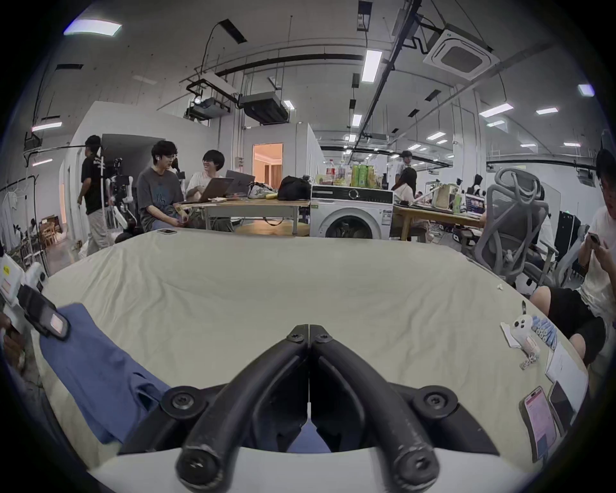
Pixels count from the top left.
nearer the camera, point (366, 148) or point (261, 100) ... Point (261, 100).
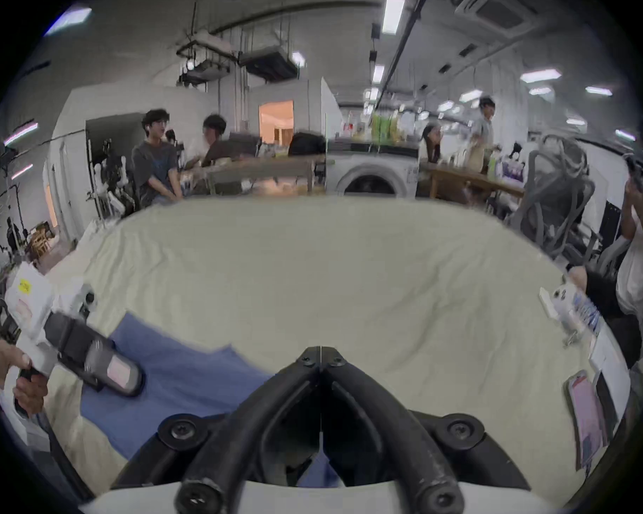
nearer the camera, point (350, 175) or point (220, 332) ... Point (220, 332).
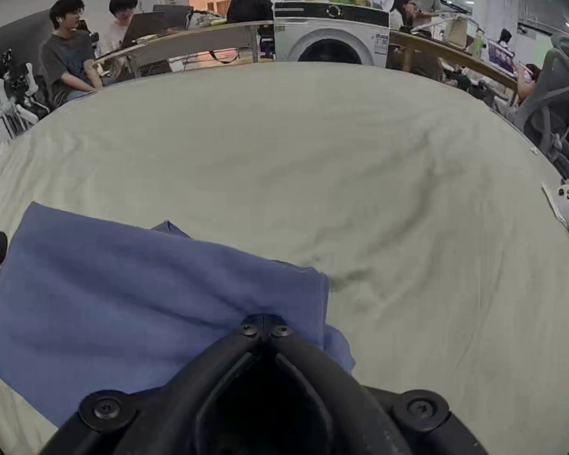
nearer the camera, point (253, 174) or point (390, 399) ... Point (390, 399).
